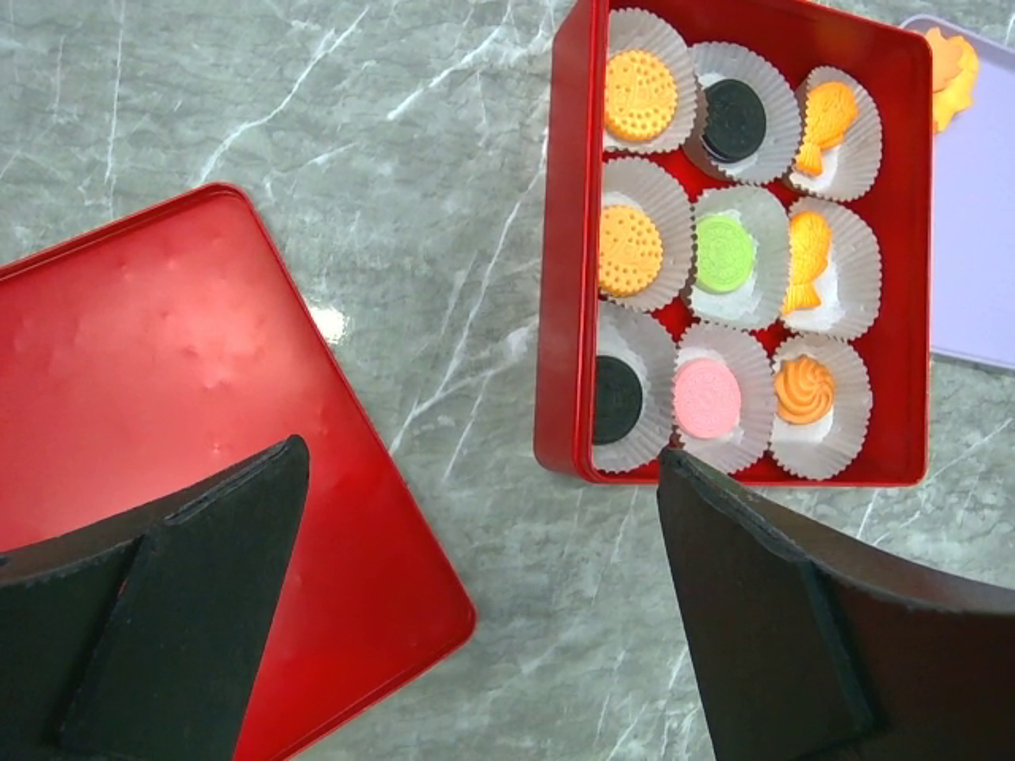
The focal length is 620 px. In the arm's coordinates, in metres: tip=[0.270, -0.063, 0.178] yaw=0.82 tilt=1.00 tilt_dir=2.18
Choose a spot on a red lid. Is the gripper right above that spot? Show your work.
Red lid: pixel (164, 352)
Spot straight below the gripper: (391, 444)
Offset right in the image: about -0.104 m
Offset up in the image: about 0.041 m
Image right, in the arm's axes = (cos(yaw), sin(yaw)) = (cos(0.82), sin(0.82)) = (0.682, 0.731)
Image up, in the arm's axes = (-sin(yaw), cos(yaw)) = (-0.731, 0.682)
Move = offset right * image right + offset up * image up = -0.104 * (0.682, 0.731) + 0.041 * (-0.731, 0.682) = (-0.101, -0.048) m
Target = tip + move = (0.270, -0.063) + (-0.101, -0.048) = (0.169, -0.111) m
Length of the move = sqrt((-0.101)^2 + (-0.048)^2) = 0.112 m
Lined up (within 0.02 m)? 0.112 >= 0.02, so no
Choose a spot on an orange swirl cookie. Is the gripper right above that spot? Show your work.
Orange swirl cookie: pixel (804, 384)
Spot straight below the gripper: (391, 444)
Offset right in the image: about 0.237 m
Offset up in the image: about 0.038 m
Image right, in the arm's axes = (cos(yaw), sin(yaw)) = (cos(0.82), sin(0.82)) = (0.682, 0.731)
Image up, in the arm's axes = (-sin(yaw), cos(yaw)) = (-0.731, 0.682)
Move = offset right * image right + offset up * image up = 0.237 * (0.682, 0.731) + 0.038 * (-0.731, 0.682) = (0.134, 0.199) m
Target = tip + move = (0.270, -0.063) + (0.134, 0.199) = (0.404, 0.136) m
Length of the move = sqrt(0.134^2 + 0.199^2) = 0.240 m
Lined up (within 0.02 m)? 0.240 >= 0.02, so no
